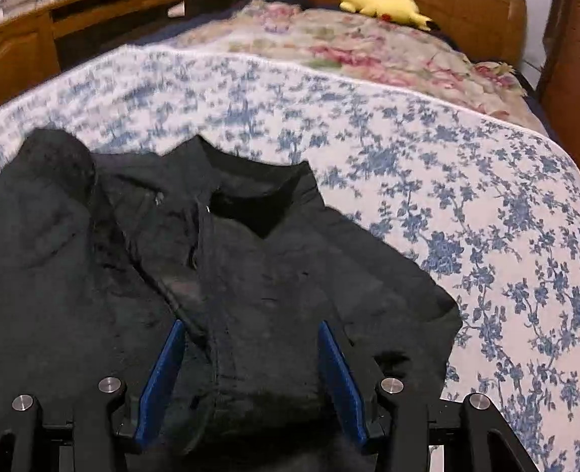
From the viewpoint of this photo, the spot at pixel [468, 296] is 33 cm away.
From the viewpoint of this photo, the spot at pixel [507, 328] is 29 cm away.
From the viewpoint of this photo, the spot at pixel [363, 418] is 7 cm away.
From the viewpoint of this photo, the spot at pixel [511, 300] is 32 cm away.
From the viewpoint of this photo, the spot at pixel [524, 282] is 34 cm away.
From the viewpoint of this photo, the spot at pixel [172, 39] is 100 cm away.
